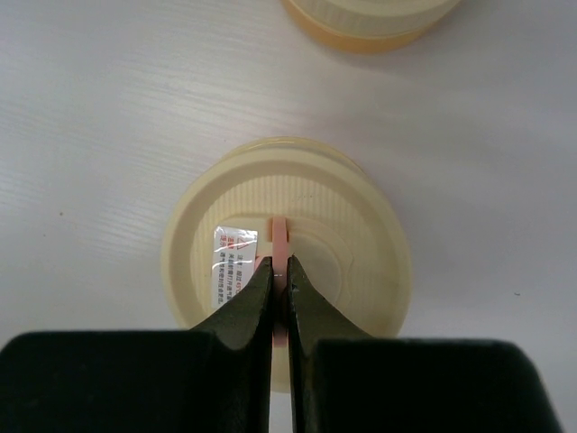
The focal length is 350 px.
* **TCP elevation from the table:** 3 in
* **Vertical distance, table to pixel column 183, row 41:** 0 in
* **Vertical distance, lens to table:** 9 in
